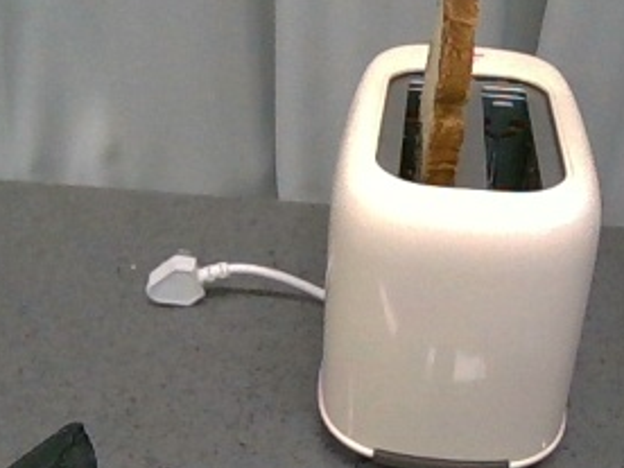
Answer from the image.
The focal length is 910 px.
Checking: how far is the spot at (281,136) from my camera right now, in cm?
72 centimetres
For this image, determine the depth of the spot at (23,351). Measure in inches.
23 inches
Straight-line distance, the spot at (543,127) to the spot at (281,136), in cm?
29 centimetres
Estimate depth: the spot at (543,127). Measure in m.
0.47 metres
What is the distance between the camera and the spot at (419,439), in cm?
45 centimetres
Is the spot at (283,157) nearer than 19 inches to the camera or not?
no
